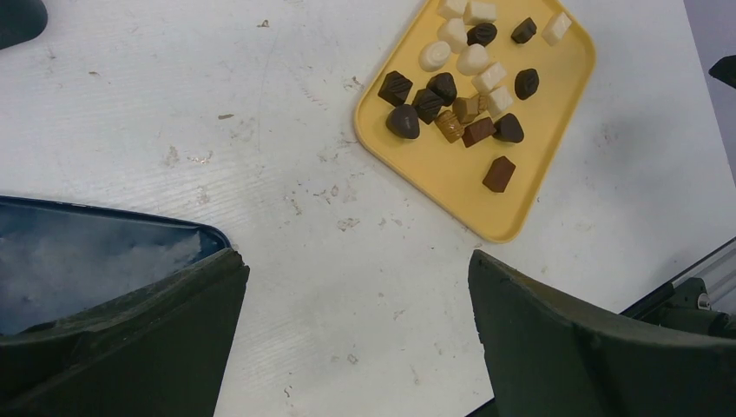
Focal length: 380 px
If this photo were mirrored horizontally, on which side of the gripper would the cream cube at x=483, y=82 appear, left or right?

Left.

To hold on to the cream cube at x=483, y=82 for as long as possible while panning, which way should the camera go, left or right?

Right.

